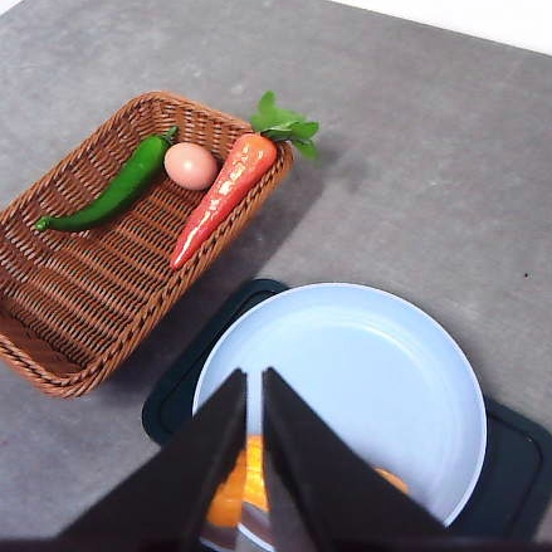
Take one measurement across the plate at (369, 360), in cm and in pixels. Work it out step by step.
True size ≈ 19.1 cm
Edge pixels: (233, 325), (485, 439)
Size in pixels = √((485 − 233)² + (439 − 325)²) = 277 px
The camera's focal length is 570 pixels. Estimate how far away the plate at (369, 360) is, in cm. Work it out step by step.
Distance from the camera = focal length × true size / size in pixels = 570 × 19.1 / 277 = 39.3 cm
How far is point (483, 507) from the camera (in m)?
0.367
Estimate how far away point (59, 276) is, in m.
0.520
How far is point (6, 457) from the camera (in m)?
0.436
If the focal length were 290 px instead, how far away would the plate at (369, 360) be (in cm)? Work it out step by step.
Distance from the camera = focal length × true size / size in pixels = 290 × 19.1 / 277 = 20.0 cm
